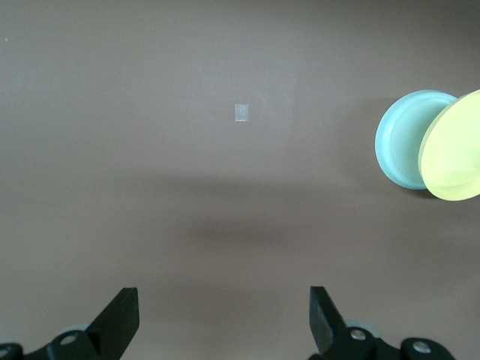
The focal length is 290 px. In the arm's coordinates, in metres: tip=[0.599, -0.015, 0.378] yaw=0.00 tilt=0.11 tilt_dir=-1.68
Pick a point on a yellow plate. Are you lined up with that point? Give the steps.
Yellow plate: at (448, 155)
Spot straight below the gripper: (239, 175)
Offset right in the image ≈ 0.300 m
Offset up in the image ≈ 0.045 m
Image right, in the arm's axes = (cos(yaw), sin(yaw)) = (cos(0.00), sin(0.00)) = (1.000, 0.000)
Image up, in the arm's axes = (-sin(yaw), cos(yaw)) = (0.000, 1.000)
Move = offset right · image right + offset up · image up = 0.300 · (1.000, 0.000) + 0.045 · (0.000, 1.000) = (0.300, 0.045) m
Target = tip + move = (0.599, -0.015) + (0.300, 0.045) = (0.899, 0.030) m
Distance to move = √(0.300² + 0.045²) = 0.303 m
Lined up (within 0.02 m)? 0.303 ≥ 0.02, so no
